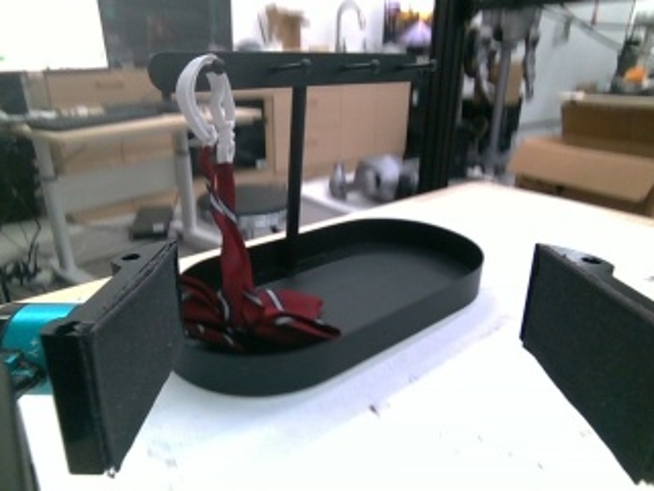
Query: Give me the depth of the spot at pixel <538, 19>.
Result: 331 cm.
Query: Can you measure the spot at pixel <162, 211> to the spot at pixel <538, 19>?
Result: 301 cm.
Query: Could you work out the distance between the spot at pixel <48, 281> and the spot at pixel <201, 404>?
Result: 177 cm.
Query: How far off is the spot at pixel <48, 281> from whoever took this picture?
Result: 171 cm.
Query: Estimate depth: the spot at pixel <528, 125>.
Result: 458 cm.
Query: I'd like the distance from the camera to the spot at pixel <201, 404>.
Result: 26 cm.
Query: Of the spot at pixel <166, 41> and the spot at pixel <368, 201>, which sits deeper in the scene?
Result: The spot at pixel <368, 201>.
Query: So how far away from us is the spot at pixel <162, 211> in this picture?
Result: 241 cm.
